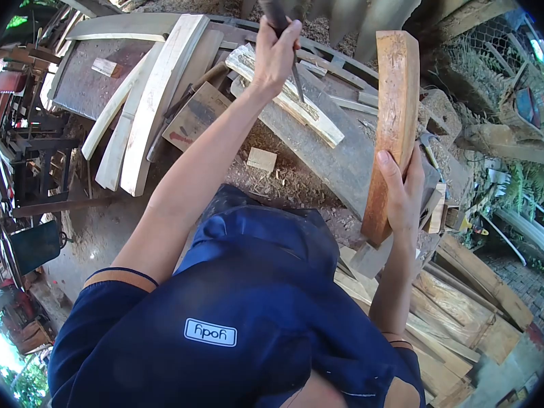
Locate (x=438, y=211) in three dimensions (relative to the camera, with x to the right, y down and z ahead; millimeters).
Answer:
(567, 25, 548)

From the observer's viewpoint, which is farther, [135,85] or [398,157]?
[135,85]

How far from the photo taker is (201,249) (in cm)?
29.8

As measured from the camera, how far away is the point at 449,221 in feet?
1.83

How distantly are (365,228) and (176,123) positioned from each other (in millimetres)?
527

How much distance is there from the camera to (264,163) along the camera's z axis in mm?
570

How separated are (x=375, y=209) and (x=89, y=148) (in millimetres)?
932

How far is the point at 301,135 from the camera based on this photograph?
0.44 metres

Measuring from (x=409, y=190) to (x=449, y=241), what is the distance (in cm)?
109.8

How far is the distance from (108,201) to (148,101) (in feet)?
3.98

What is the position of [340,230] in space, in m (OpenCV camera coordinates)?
(0.216, 0.084, 0.631)

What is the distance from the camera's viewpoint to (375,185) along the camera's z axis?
254 millimetres

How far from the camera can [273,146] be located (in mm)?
578

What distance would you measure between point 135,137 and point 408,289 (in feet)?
2.53

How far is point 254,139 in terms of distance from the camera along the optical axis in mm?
571

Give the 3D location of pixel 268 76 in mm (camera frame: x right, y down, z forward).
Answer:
(-3, -162, 231)

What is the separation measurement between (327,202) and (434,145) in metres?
0.44

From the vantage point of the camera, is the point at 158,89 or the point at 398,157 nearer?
the point at 398,157

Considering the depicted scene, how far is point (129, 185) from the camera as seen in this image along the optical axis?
1.878 feet

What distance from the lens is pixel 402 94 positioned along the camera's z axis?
171 mm
